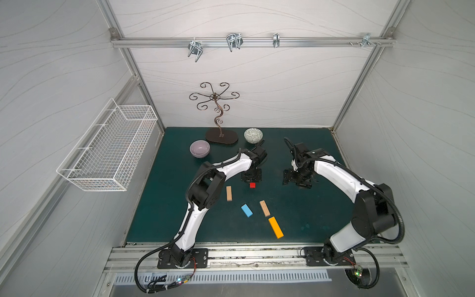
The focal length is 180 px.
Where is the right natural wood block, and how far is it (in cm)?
(266, 213), 86.4 cm
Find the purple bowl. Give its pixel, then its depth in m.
(200, 148), 1.091 m
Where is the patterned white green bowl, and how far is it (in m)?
(252, 135), 1.189 m
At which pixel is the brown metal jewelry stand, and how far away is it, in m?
(228, 136), 1.179 m
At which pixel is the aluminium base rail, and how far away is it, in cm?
(227, 257), 76.4 cm
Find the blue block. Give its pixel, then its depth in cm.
(247, 211), 87.2 cm
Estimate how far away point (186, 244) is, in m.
0.63
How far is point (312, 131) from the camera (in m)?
1.25
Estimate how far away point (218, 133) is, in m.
1.17
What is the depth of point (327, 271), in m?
0.72
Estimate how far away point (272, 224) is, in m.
0.83
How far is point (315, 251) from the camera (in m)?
0.77
